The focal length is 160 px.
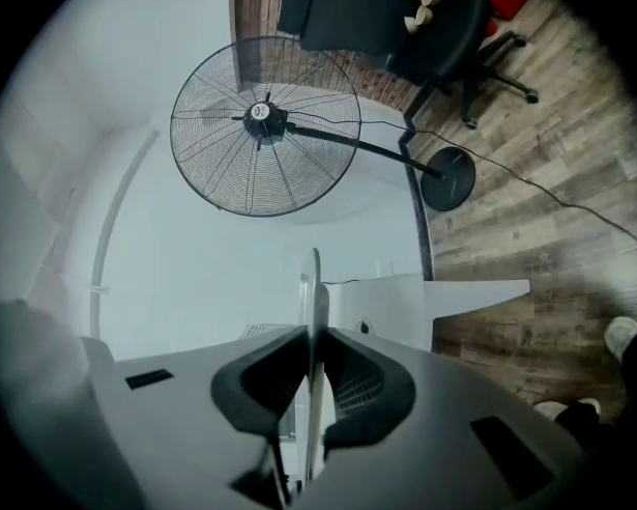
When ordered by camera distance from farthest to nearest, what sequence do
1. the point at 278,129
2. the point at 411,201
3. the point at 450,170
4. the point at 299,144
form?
the point at 411,201
the point at 450,170
the point at 299,144
the point at 278,129

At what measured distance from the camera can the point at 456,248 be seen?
677 mm

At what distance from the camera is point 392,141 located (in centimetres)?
100.0

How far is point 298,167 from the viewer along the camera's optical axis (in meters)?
0.575

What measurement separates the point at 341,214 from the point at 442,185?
0.634 meters

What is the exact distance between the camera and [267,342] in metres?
0.079

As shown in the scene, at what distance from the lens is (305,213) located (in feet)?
2.530

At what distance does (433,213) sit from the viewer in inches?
33.05

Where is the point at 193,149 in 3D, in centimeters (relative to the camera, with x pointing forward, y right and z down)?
(44.5, -49.2, -40.9)

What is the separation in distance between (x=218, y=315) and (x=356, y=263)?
69.5 cm

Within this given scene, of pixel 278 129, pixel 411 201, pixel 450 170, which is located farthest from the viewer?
pixel 411 201

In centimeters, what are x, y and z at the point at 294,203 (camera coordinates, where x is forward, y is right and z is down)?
(60.0, -9.5, -20.4)

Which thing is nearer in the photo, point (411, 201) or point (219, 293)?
point (219, 293)

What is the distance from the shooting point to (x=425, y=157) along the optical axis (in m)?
0.852

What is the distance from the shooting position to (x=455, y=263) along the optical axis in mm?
676

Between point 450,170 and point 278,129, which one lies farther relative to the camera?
point 450,170

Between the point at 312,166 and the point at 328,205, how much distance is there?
0.832ft

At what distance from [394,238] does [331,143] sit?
0.587 m

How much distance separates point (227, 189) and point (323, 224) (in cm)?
46.4

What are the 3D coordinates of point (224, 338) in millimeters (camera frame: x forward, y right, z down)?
(589, -420, 371)

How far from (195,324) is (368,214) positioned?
103.5 cm

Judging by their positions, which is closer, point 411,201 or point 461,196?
point 461,196

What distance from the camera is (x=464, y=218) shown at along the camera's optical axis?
62.7 centimetres
